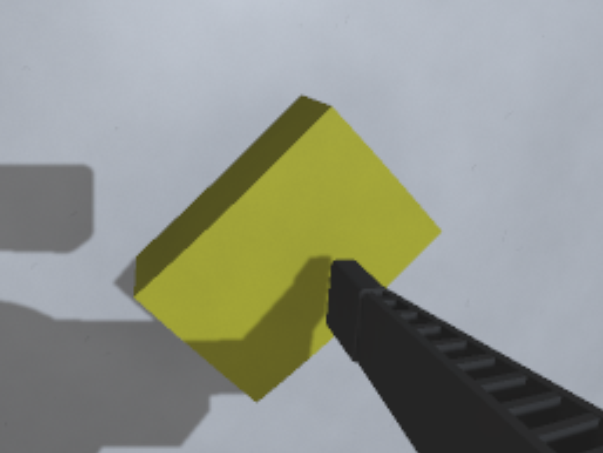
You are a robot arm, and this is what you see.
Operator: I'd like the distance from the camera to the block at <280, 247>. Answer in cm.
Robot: Approximately 17.7 cm.
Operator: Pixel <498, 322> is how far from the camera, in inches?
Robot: Depth: 9.9 in.
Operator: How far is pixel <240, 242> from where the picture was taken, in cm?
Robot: 17.4 cm.
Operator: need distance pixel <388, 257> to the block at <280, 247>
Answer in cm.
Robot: Approximately 3.4 cm.
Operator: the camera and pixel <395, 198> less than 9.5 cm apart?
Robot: no
